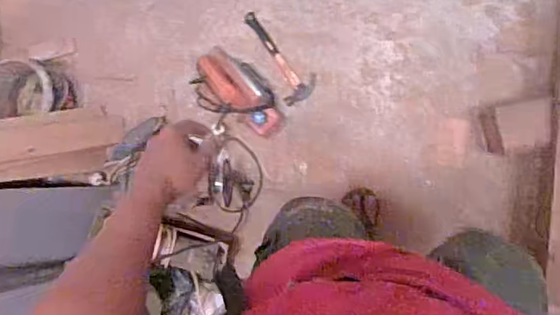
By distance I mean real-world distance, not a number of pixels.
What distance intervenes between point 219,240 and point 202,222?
2.72 inches

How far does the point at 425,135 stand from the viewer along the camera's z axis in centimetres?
146.3

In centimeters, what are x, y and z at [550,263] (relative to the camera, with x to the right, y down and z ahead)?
(58.8, 23.0, 120.2)

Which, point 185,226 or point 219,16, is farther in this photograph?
point 219,16

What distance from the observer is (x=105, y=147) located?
1.50 metres

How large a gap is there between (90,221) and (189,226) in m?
0.30

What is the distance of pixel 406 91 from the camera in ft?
4.83

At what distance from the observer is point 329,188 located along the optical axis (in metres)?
1.48

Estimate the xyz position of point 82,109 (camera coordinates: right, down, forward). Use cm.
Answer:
(-57.2, -14.1, 156.3)

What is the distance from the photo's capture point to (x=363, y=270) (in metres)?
0.47

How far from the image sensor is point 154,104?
157.0cm

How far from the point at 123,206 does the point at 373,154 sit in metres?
0.71

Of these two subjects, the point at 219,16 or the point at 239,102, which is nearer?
the point at 239,102

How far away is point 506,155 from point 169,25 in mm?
975

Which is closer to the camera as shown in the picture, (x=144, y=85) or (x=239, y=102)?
(x=239, y=102)

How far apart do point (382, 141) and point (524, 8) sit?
504 mm

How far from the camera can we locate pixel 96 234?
58.90 inches

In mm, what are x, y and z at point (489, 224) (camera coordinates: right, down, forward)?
(525, 167, 1382)

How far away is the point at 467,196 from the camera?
141.6 cm

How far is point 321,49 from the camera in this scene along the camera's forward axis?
4.877 ft

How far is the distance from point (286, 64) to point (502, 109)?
56.7cm
